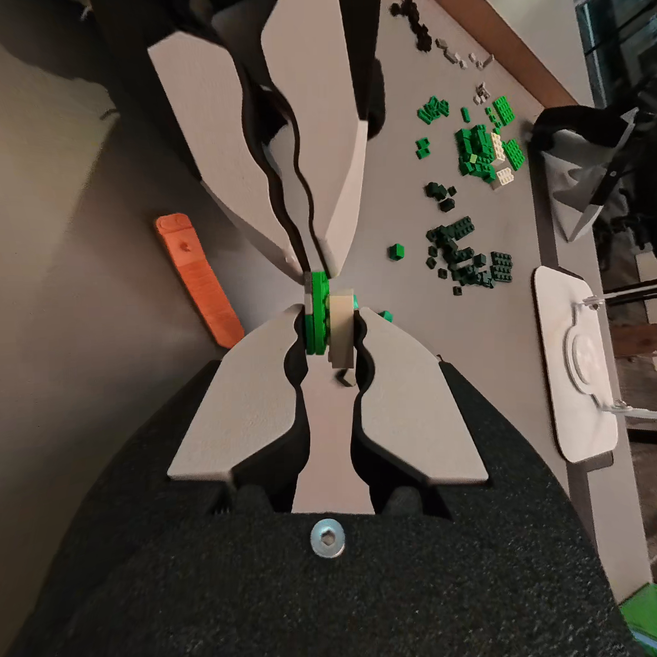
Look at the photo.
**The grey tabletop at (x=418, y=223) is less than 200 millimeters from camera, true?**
no

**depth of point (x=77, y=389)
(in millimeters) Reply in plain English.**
Relative to the camera, point (x=77, y=389) sits at a depth of 128 millimeters.

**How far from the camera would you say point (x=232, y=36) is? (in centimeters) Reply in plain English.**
The camera is separated from point (x=232, y=36) by 11.2 centimeters.

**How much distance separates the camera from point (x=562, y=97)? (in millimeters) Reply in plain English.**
The range from the camera to point (x=562, y=97) is 451 millimeters.

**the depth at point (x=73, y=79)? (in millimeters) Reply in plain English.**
Point (x=73, y=79) has a depth from the camera of 148 millimeters.

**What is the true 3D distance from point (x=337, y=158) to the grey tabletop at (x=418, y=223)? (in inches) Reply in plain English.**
The segment joining point (x=337, y=158) and the grey tabletop at (x=418, y=223) has a length of 7.0 inches.

